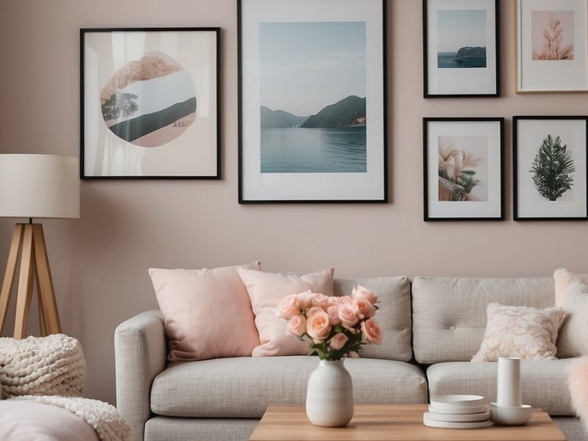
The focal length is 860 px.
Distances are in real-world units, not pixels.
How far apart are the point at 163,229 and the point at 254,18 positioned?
111cm

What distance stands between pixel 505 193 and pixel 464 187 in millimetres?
199

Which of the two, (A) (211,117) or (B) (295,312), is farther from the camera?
(A) (211,117)

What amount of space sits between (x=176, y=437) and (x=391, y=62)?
2075 millimetres

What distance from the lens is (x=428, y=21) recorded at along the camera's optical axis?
418cm

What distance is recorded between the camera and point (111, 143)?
429 centimetres

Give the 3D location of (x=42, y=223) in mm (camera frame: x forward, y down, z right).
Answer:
(4349, 16, -1231)

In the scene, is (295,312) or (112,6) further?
(112,6)

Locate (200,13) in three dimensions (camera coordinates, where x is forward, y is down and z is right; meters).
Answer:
(4.29, -1.00, -0.45)

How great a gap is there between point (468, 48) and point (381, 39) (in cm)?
42

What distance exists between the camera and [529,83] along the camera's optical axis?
412 centimetres

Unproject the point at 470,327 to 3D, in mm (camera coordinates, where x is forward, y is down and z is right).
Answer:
(3743, 473, 778)

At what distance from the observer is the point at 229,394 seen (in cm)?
322

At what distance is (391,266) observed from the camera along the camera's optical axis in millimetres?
4185

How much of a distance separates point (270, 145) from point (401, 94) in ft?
2.25

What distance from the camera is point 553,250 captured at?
13.5 ft

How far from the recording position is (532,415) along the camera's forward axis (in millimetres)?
2650

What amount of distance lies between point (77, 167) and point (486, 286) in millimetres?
1931

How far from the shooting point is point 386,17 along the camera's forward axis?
4.21 metres

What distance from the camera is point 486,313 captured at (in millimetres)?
3716
